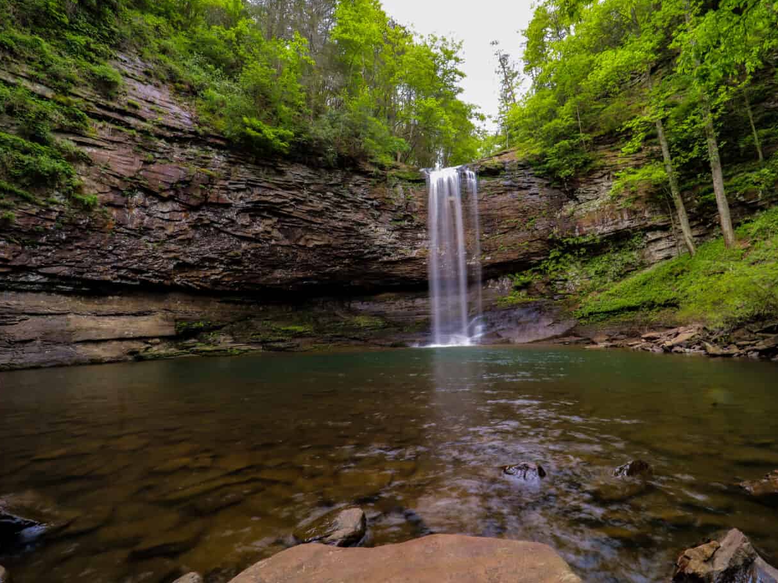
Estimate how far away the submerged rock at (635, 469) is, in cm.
244.1
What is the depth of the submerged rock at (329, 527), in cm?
188.2
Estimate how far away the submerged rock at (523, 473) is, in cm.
251.0
